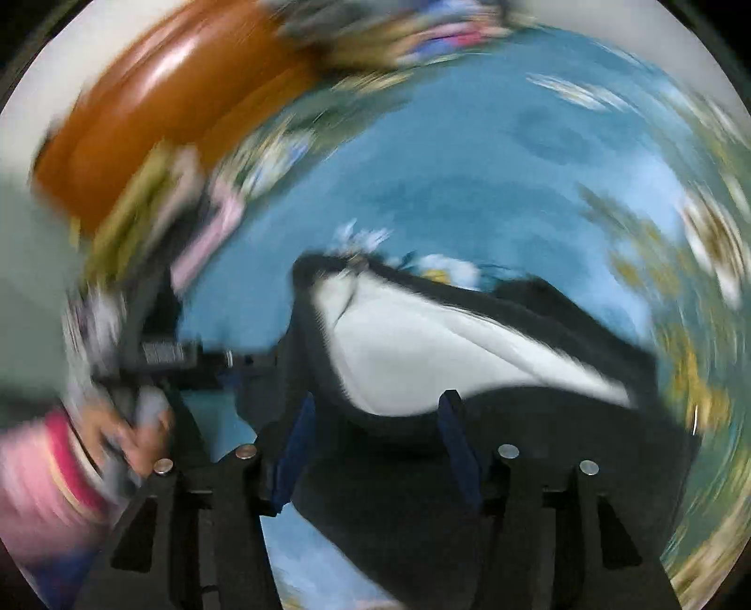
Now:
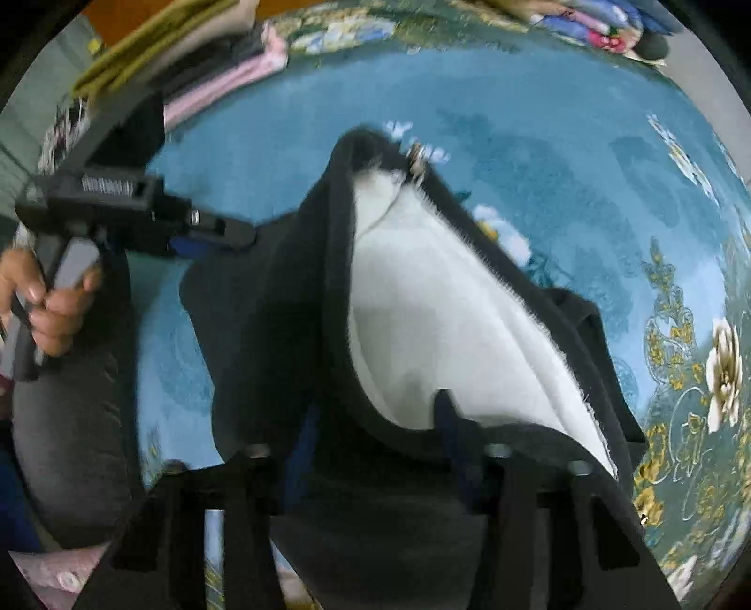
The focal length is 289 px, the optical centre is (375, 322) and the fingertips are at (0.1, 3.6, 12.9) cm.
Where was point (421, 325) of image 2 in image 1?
[401, 364]
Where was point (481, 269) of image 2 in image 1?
[431, 304]
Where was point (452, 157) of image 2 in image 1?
[394, 229]
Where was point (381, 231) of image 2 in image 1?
[349, 314]
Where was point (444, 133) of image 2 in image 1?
[380, 213]
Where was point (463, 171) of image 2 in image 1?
[403, 237]
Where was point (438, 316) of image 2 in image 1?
[411, 352]
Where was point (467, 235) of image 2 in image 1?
[413, 287]
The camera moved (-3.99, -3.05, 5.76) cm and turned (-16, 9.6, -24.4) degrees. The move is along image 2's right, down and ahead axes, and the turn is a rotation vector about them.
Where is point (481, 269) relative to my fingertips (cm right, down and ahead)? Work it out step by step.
In image 1: (431, 304)
Lens distortion: small
Corrected for the turn = (431, 304) rotated by (16, -9.6, 24.4) degrees = (404, 239)
Parallax in x = 404 - 481 = -77 px
Pixels from centre = 404 - 375 = 29 px
Depth = (focal length * move right - pixels from centre * move ahead) / parallax = (289 * (-3.99) - 29 * 5.76) / (-77) = (-1153.11 - 167.04) / (-77) = -1320.15 / (-77) = 17.1 cm
Right of the camera: about 6.7 cm
Down from the camera: about -3.3 cm
From the fingertips = (right, down, depth) - fingertips = (6.7, -3.3, 17.1) - (0.1, 3.6, 12.9) = (6.6, -6.9, 4.2) cm
Is that point where the fingertips would close? no
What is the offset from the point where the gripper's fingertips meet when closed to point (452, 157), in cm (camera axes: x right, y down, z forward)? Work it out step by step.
In image 1: (394, 229)
Lens distortion: too large to triangulate
Estimated depth: about 22.8 cm
Right of the camera: about 7.1 cm
Down from the camera: about -15.2 cm
From the fingertips = (right, down, depth) - fingertips = (7.1, -15.2, 22.8) - (0.1, 3.6, 12.9) = (7.0, -18.8, 9.9) cm
Is that point where the fingertips would close? no
